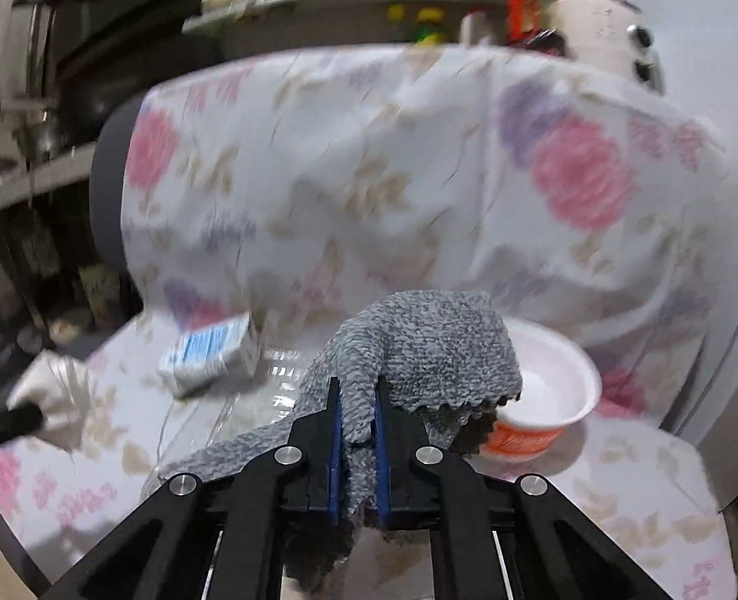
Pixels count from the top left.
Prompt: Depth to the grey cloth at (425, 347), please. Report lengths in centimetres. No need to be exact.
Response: ~13 cm.

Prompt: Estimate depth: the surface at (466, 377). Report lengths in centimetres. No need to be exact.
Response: ~13 cm.

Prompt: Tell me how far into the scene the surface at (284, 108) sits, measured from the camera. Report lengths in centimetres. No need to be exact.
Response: ~29 cm.

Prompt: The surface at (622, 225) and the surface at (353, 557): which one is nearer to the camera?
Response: The surface at (353, 557).

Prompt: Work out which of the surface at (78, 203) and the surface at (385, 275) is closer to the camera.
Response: The surface at (385, 275).

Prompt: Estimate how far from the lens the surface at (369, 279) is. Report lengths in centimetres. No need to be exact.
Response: ~33 cm.

